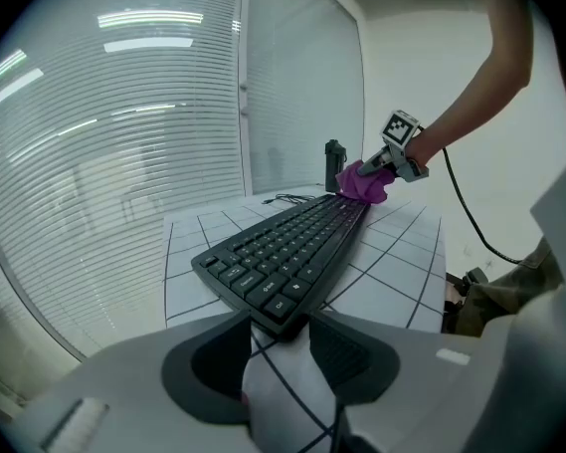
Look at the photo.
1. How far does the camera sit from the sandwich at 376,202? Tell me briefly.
I can't find the sandwich in this picture.
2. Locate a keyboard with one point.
289,251
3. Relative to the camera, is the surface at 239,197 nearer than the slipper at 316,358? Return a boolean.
I can't spot any slipper.
